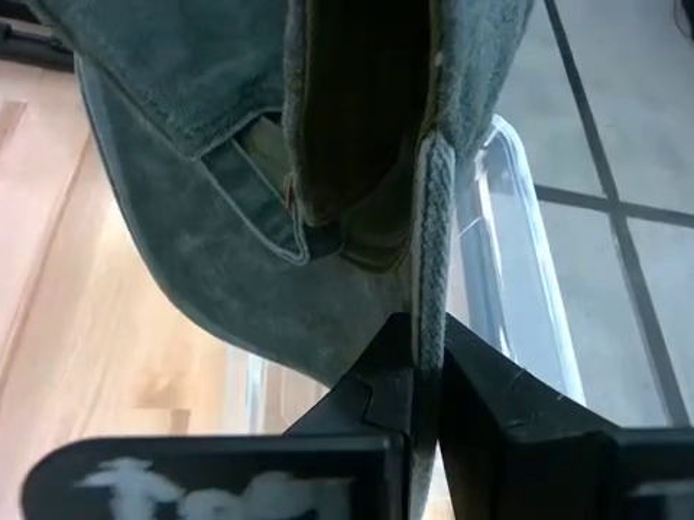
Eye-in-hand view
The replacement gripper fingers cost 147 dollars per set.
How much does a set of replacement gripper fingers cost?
A set of replacement gripper fingers costs 147 dollars.
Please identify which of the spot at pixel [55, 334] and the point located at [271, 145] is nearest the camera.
Closer: the point located at [271, 145]
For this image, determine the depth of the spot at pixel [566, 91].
Estimated at 82.5 in.
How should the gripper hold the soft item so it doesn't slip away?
Pinch a fabric edge firmly
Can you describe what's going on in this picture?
A black gripper is pinching the edge of a dark blue-green fabric item, which hangs in folds close to the camera. Behind it are a clear plastic container, a light wooden surface on the left and grey tiles with dark lines on the right.
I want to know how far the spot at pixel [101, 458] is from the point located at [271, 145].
About 5.4 in.
